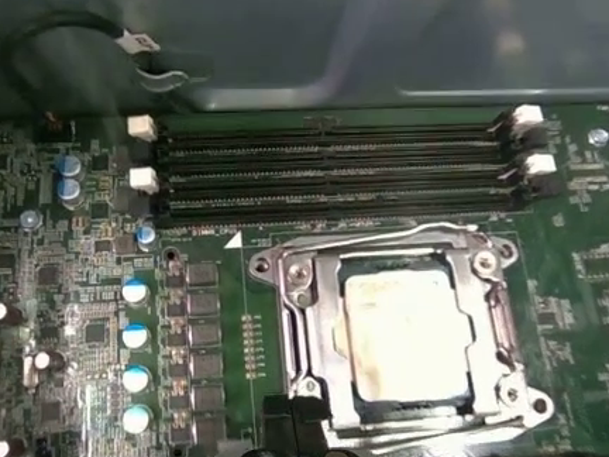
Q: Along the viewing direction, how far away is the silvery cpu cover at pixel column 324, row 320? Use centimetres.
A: 19.5 cm.
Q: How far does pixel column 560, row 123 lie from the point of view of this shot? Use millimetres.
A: 242 mm.
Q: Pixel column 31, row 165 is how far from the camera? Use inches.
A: 7.8 in.
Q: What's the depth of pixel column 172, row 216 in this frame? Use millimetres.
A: 198 mm.
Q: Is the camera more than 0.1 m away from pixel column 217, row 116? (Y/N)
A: Y.
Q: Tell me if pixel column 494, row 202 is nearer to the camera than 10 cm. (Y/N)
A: N.
